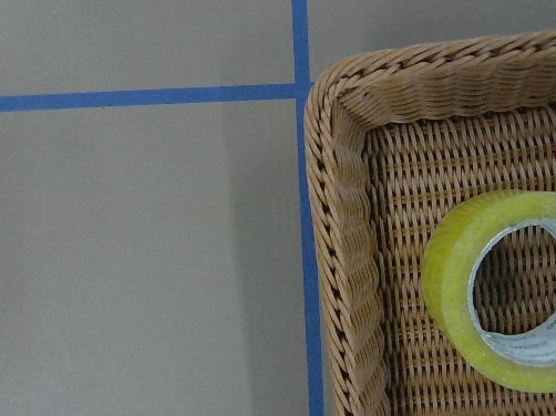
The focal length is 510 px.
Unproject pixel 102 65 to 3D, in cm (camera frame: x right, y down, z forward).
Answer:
(-11.7, -9.5, 34.8)

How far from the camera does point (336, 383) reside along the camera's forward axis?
0.279 metres

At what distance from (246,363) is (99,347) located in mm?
100

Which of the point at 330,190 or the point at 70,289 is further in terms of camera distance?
the point at 70,289

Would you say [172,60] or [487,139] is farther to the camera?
[172,60]

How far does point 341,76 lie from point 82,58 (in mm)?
182

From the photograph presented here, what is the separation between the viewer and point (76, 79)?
0.349m

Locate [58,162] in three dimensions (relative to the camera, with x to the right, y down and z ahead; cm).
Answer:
(-14.7, -3.1, 35.1)

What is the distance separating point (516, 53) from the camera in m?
0.265

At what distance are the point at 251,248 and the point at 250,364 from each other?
79 mm

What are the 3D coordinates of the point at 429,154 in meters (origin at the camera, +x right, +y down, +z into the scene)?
(0.097, -0.034, 0.324)

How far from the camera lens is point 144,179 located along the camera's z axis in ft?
1.145

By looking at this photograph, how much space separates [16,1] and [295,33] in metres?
0.187

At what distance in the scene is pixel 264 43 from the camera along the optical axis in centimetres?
34.2

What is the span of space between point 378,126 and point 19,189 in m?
0.242

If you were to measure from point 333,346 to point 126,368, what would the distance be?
0.514 ft

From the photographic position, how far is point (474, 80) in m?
0.286

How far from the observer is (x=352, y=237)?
0.304 meters

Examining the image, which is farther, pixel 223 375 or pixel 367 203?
pixel 223 375

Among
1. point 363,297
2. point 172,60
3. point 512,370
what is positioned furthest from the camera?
point 172,60

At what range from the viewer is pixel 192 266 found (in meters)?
0.350

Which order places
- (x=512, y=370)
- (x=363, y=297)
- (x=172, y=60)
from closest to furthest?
(x=512, y=370) < (x=363, y=297) < (x=172, y=60)

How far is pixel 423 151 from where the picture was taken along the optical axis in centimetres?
32.5
